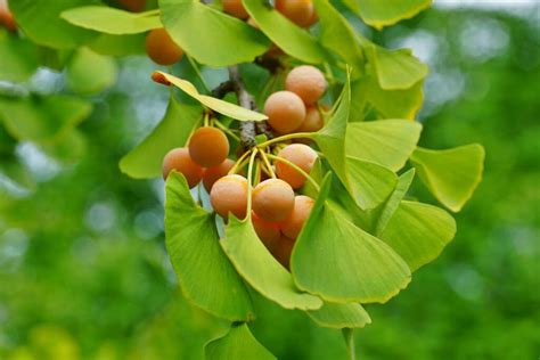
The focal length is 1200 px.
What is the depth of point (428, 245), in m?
0.738
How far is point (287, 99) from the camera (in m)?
0.780
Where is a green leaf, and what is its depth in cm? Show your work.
Position in the image: (202, 256)
Edges: (168, 178), (232, 320)
Size in pixels = √((232 - 168)² + (320 - 178)²) = 156 px
Actual size ≈ 8.8 cm
Distance = focal length · actual size / size in pixels = 1200 · 8.8 / 156 = 67.7 cm
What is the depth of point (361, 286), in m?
0.641
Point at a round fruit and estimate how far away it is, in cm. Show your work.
Position in the image: (230, 196)
Edges: (227, 218), (231, 174)
Size in pixels = √((231 - 227)² + (218 - 174)²) = 44 px
Actual size ≈ 2.5 cm
Distance = focal length · actual size / size in pixels = 1200 · 2.5 / 44 = 68.2 cm
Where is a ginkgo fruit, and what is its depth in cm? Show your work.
Position in the image: (297, 160)
Edges: (286, 181), (304, 145)
Size in pixels = √((304 - 286)² + (181 - 145)²) = 40 px
Actual size ≈ 2.4 cm
Distance = focal length · actual size / size in pixels = 1200 · 2.4 / 40 = 72.0 cm
